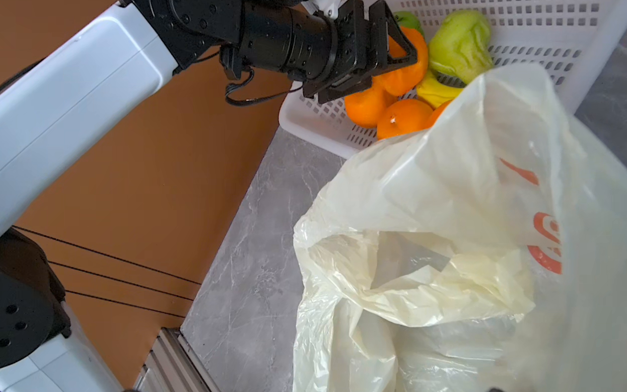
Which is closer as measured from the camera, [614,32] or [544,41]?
[614,32]

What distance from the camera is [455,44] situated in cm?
41.4

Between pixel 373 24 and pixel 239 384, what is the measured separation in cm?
47.8

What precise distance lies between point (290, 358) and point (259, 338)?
0.239 feet

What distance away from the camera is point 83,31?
0.249 metres

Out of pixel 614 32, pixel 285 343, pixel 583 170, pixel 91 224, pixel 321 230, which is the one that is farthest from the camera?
pixel 91 224

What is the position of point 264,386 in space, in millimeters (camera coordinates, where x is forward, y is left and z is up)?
(458, 69, -248)

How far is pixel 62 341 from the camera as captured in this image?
26.0 centimetres

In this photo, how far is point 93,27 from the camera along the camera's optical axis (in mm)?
245

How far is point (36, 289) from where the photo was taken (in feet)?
0.773

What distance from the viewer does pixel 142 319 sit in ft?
2.131

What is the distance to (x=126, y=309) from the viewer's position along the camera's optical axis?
627mm

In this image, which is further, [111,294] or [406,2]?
[111,294]

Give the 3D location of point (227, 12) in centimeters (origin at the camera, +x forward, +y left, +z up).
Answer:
(28.8, 7.1, 14.0)

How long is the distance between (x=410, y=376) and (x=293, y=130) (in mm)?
319

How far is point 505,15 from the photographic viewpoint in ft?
1.347

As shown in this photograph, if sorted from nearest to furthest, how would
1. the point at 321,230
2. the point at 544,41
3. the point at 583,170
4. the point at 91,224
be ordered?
the point at 583,170
the point at 321,230
the point at 544,41
the point at 91,224

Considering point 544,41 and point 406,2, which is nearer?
point 544,41

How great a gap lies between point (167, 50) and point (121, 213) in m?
0.407

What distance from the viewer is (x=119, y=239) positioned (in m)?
0.594

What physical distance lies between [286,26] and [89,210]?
0.445 m

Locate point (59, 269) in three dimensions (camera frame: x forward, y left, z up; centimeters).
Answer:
(54.9, 41.8, -11.4)

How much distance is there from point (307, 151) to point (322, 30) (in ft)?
0.863
